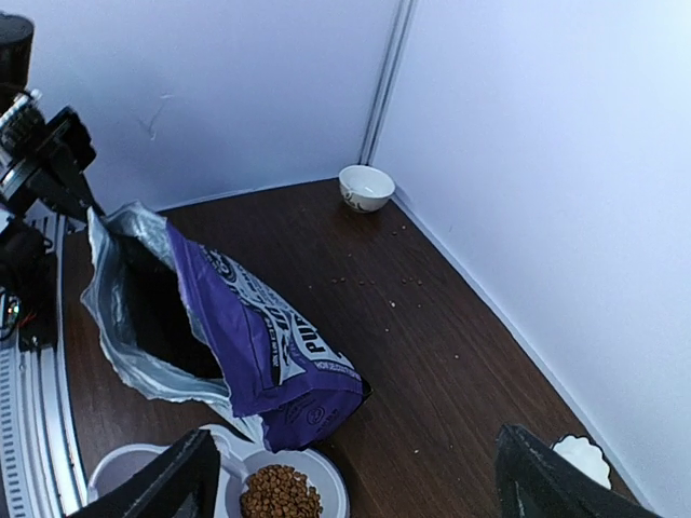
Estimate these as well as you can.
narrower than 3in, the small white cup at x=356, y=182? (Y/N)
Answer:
N
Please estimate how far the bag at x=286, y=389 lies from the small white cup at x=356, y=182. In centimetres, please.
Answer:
Somewhere around 57.8cm.
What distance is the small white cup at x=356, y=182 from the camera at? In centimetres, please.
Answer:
Close to 78.6cm.
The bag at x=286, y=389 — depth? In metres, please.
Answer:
It's about 0.276m away.
